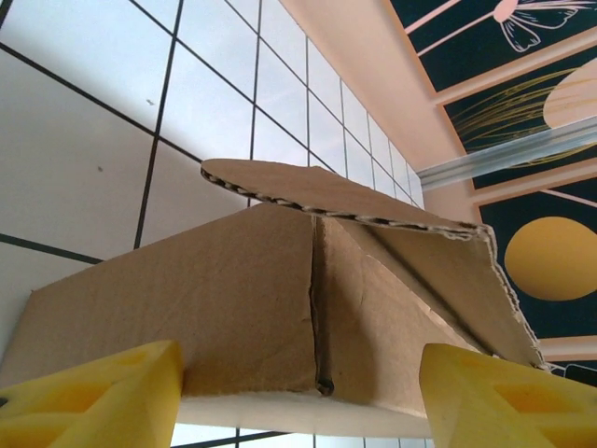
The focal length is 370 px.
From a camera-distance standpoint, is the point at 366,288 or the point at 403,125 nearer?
the point at 366,288

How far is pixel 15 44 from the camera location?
0.652ft

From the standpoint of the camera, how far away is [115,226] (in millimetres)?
222

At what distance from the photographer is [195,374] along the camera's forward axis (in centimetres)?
9.4

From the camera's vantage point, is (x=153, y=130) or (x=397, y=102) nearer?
(x=153, y=130)

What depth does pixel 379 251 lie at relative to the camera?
115 millimetres

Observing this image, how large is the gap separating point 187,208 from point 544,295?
0.757 m

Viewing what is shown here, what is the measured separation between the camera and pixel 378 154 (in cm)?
67.6

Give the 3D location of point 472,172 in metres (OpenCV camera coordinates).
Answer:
(0.424, -0.130, 0.886)

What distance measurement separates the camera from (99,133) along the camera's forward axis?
22.8 centimetres

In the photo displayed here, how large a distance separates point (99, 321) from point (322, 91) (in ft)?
1.547

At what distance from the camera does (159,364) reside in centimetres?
8.0

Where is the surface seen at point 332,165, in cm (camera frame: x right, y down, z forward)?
(4.8, -8.2, 50.0)

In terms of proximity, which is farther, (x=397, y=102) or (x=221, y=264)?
(x=397, y=102)

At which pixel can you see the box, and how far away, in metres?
(242, 309), 0.096 metres

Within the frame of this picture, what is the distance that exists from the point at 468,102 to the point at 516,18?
0.590ft

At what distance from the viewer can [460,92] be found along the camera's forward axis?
696 millimetres

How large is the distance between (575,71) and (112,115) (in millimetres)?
767
